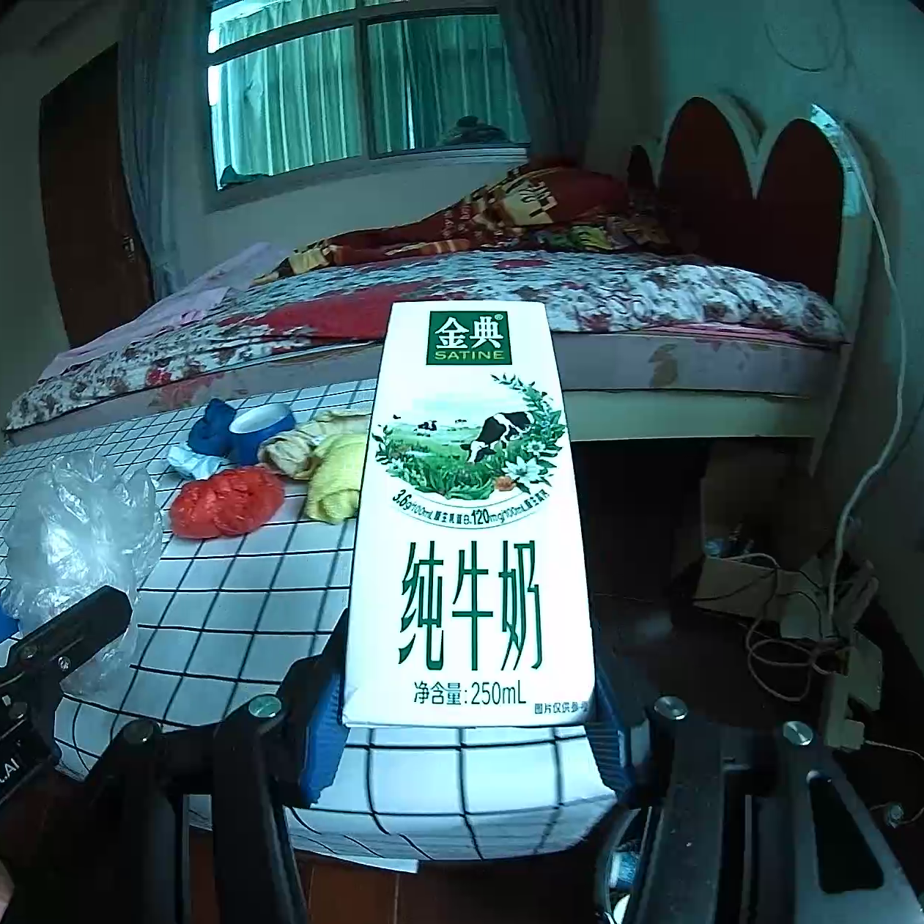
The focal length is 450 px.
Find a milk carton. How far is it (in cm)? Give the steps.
Position in the image: (471, 514)
Edge pixels: (359, 512), (578, 516)
Apparent size = √((578 - 359)² + (516 - 512)²) = 219 px
Physical size ≈ 4.9 cm
Depth = focal length · physical size / apparent size = 450 · 4.9 / 219 = 10.1 cm
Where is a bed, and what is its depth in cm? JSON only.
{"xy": [606, 296], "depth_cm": 62.4}
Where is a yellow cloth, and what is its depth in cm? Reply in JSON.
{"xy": [335, 477], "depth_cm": 33.5}
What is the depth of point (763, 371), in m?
0.653
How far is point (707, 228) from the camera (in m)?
1.017
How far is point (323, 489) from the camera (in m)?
0.332
